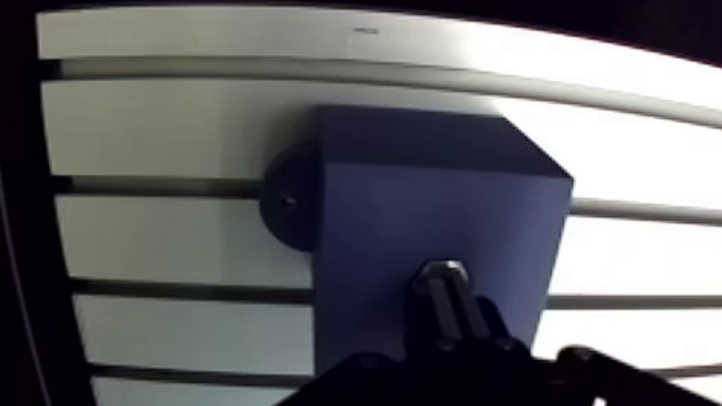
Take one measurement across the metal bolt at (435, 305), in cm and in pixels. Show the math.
Real span ~ 2.0 cm
Edge pixels: (407, 314), (473, 294)
Span in the image = sqrt((473 - 407)**2 + (314 - 294)**2) = 69 px
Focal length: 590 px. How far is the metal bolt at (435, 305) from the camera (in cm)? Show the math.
Distance from the camera = focal length * real span / span in the image = 590 * 2.0 / 69 = 17.1 cm
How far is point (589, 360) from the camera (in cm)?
12.7
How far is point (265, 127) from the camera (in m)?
0.226
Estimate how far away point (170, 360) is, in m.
0.275
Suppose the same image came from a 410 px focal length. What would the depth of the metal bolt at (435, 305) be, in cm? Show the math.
Distance from the camera = focal length * real span / span in the image = 410 * 2.0 / 69 = 11.9 cm
